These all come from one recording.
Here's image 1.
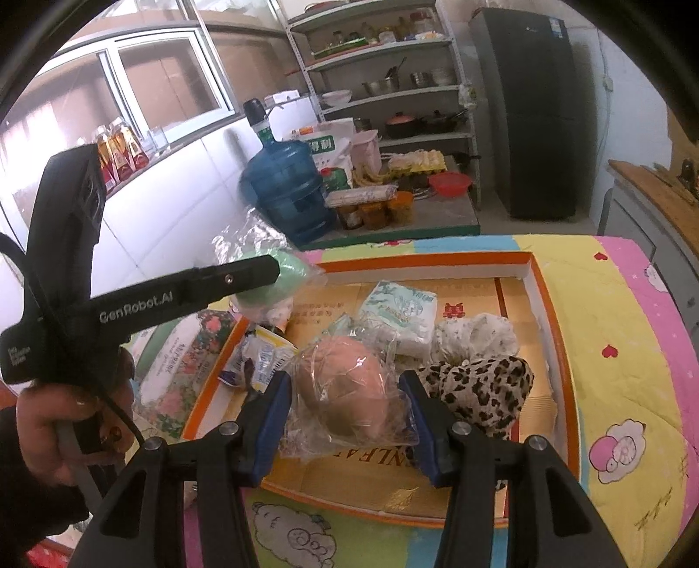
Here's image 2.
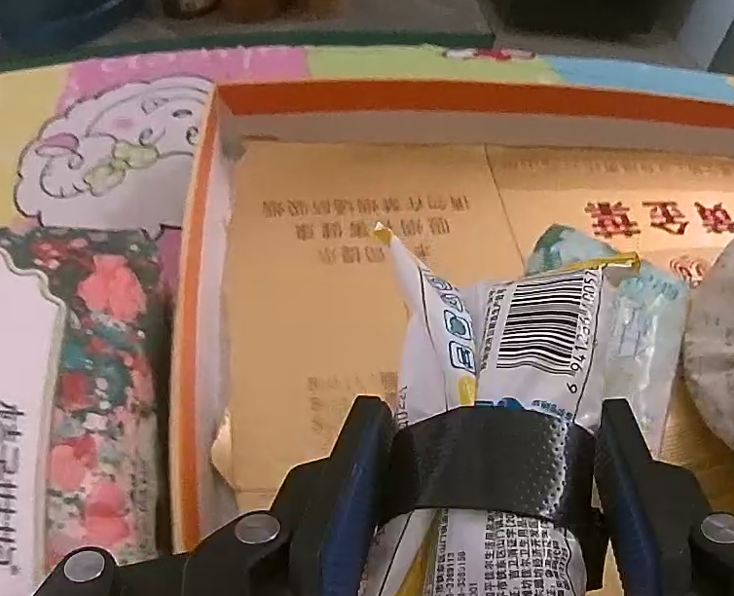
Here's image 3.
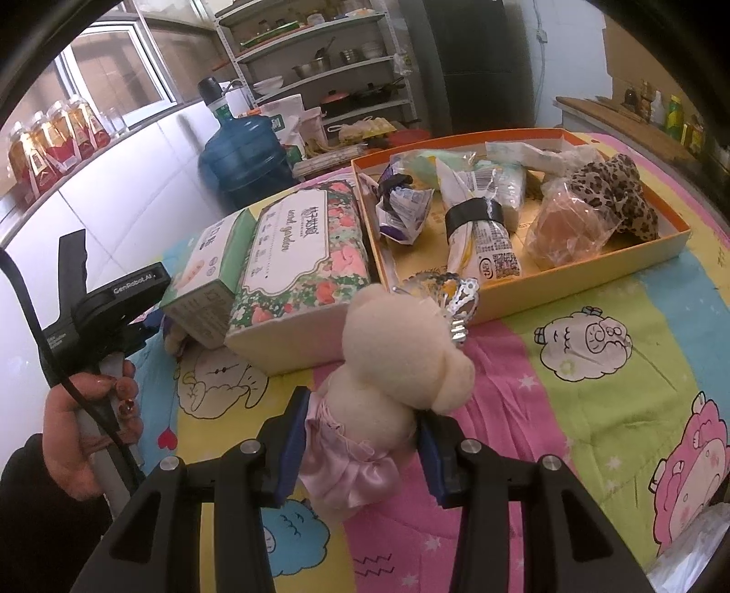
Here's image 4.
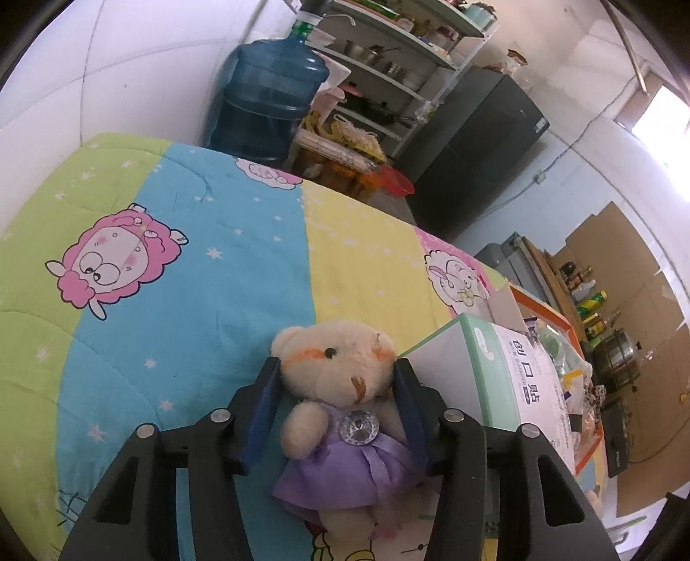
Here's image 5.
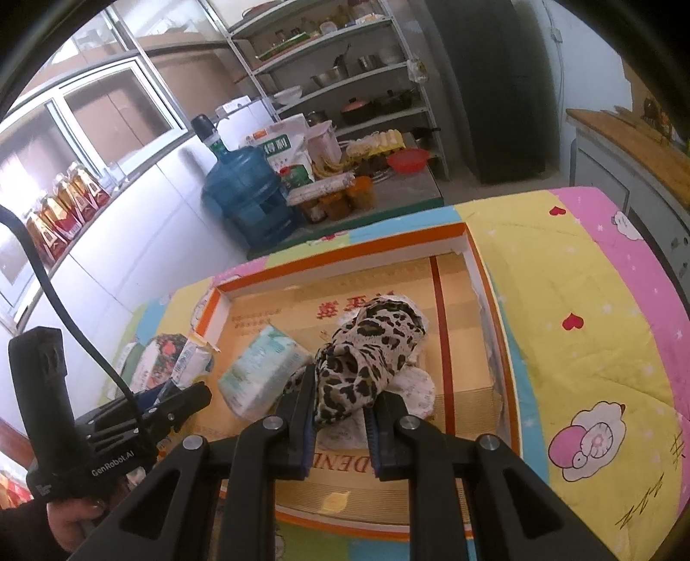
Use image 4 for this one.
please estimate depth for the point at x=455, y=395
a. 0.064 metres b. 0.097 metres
b
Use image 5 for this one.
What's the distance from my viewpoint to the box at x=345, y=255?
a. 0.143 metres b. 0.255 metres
b
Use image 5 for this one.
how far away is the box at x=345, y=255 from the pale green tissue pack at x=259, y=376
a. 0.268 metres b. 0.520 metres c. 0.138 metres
c
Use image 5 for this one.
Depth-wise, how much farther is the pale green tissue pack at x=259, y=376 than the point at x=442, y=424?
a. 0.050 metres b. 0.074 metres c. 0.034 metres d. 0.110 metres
a
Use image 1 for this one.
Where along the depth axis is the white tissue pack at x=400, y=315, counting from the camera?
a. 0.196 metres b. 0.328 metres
a
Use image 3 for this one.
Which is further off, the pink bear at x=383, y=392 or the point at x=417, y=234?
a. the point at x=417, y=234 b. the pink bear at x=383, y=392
a
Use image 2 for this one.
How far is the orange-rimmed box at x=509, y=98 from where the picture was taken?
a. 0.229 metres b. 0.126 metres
a
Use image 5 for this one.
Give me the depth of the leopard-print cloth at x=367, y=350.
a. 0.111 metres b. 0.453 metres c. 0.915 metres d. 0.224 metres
a
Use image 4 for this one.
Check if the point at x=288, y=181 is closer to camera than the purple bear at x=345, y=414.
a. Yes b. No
b
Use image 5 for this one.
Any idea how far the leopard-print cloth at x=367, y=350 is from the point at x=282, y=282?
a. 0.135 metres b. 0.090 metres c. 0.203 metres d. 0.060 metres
c
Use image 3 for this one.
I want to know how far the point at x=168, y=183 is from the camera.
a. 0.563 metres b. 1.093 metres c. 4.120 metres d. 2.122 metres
a
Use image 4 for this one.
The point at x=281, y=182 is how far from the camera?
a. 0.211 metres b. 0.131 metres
a
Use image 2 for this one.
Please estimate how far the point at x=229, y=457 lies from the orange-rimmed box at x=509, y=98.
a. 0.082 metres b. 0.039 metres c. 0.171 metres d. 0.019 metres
c
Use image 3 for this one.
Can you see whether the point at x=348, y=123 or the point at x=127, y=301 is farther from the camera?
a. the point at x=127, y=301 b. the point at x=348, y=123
b
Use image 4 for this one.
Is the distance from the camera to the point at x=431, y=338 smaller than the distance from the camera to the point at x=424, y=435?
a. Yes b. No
b
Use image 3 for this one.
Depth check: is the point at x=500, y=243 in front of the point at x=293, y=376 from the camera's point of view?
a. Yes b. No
a
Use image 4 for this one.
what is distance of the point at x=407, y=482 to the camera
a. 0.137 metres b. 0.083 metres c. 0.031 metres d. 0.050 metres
b
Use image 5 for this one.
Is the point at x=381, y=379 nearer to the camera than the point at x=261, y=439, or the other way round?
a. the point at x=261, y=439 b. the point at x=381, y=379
a
